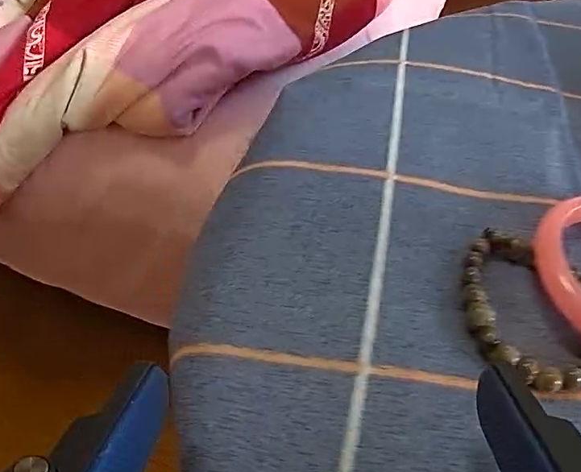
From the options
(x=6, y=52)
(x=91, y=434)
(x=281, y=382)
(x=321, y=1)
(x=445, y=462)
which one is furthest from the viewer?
(x=6, y=52)

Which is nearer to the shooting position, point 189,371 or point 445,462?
point 445,462

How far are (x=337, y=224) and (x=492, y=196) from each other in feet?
0.226

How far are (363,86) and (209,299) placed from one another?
14.2cm

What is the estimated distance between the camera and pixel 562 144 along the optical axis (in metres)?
0.219

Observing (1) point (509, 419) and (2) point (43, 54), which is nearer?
(1) point (509, 419)

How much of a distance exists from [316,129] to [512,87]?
116mm

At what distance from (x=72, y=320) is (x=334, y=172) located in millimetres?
855

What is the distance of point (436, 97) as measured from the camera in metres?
0.242

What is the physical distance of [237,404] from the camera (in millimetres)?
145

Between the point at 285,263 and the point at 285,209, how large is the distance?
0.027 m

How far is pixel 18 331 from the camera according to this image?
90.5cm

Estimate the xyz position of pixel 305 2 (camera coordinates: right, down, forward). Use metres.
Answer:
(0.014, -0.277, 0.542)

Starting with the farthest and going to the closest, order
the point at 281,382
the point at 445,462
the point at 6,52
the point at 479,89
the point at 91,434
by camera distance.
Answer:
the point at 6,52 → the point at 479,89 → the point at 281,382 → the point at 445,462 → the point at 91,434

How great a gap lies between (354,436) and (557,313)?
85 millimetres

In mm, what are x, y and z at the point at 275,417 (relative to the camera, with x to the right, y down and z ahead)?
(-5, 54, 141)

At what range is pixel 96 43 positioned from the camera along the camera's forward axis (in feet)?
1.630

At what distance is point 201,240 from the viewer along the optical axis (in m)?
0.210

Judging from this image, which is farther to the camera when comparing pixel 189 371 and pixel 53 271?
pixel 53 271

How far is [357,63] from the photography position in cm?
26.7

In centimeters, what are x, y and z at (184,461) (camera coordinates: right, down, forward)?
(-3.2, 6.8, 13.7)

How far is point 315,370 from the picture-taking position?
15.0 centimetres

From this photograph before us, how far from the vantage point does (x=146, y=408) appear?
10.1 cm
